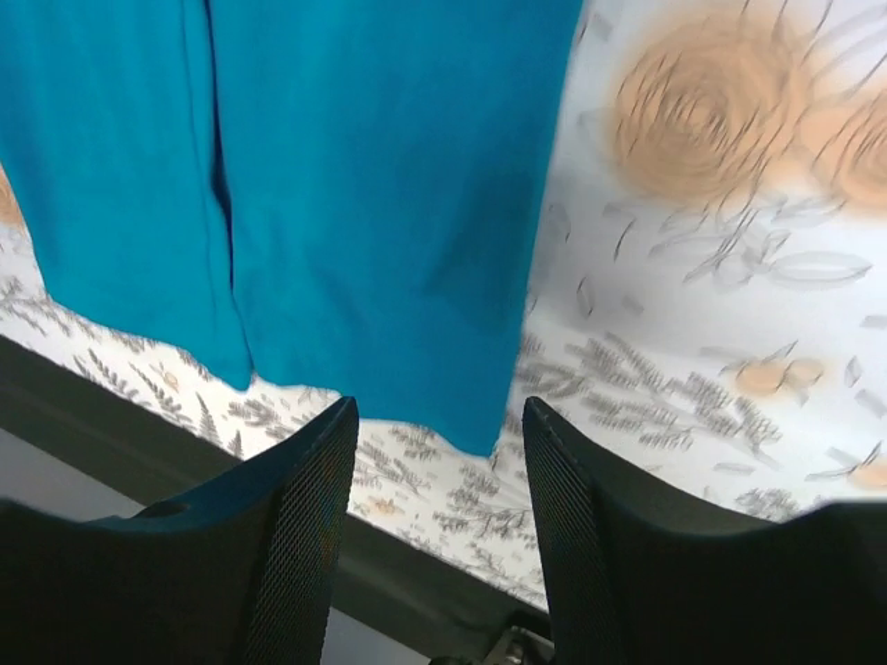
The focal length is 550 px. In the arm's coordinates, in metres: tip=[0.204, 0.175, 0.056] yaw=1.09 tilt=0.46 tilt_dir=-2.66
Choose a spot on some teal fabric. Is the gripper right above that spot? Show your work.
Teal fabric: at (385, 125)
Where the gripper would land: (489, 326)
Error right in the picture ≈ -0.034 m
Error up in the picture ≈ 0.061 m
Picture right, in the arm's axes = (cos(yaw), sin(yaw)) = (cos(1.09), sin(1.09)) = (0.462, 0.887)
Picture up, in the arm's axes = (-sin(yaw), cos(yaw)) = (-0.887, 0.462)
Move = error right · picture right + error up · picture up = -0.034 · (0.462, 0.887) + 0.061 · (-0.887, 0.462) = (-0.070, -0.002) m
Target = tip + move = (0.204, 0.175) + (-0.070, -0.002) = (0.134, 0.173) m
Length of the move = √((-0.070)² + (-0.002)²) = 0.070 m
Lined up (within 0.02 m)? 0.070 ≥ 0.02, so no
